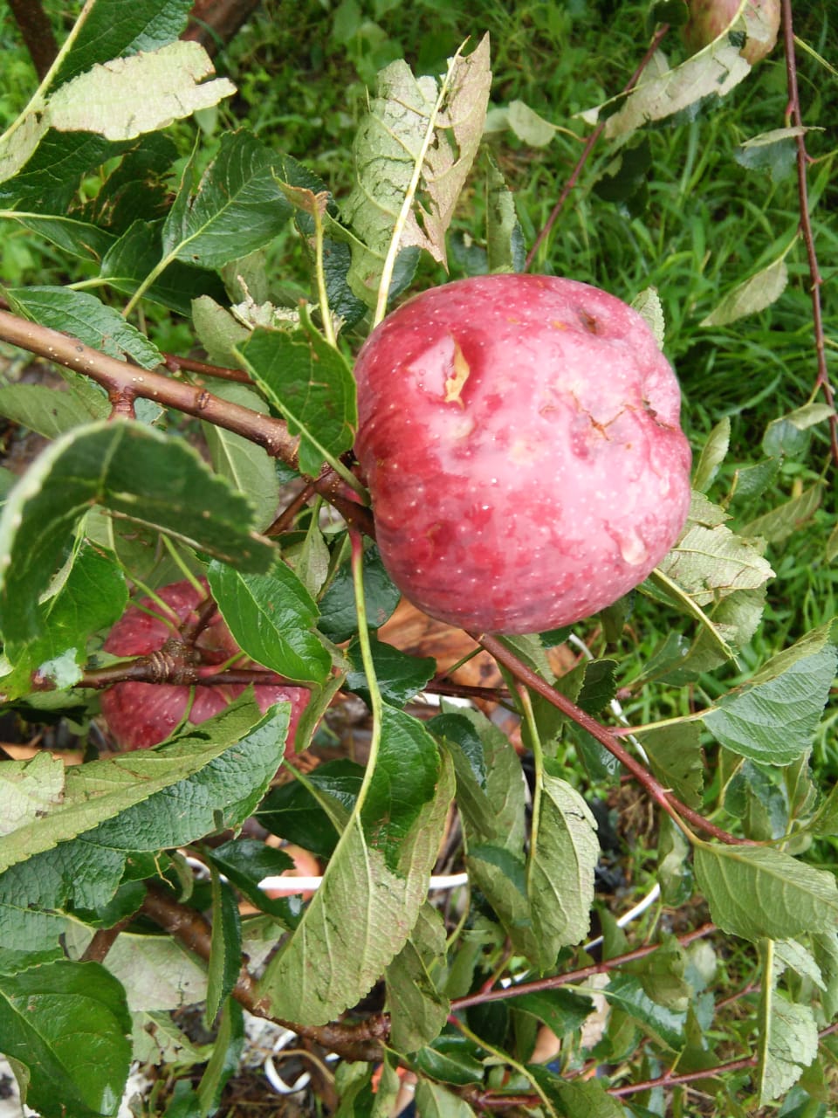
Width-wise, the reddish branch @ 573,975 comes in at 0.4 cm.
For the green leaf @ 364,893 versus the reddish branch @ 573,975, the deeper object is the reddish branch.
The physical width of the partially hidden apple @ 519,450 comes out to 7.7 cm.
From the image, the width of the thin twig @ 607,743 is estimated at 0.4 cm.
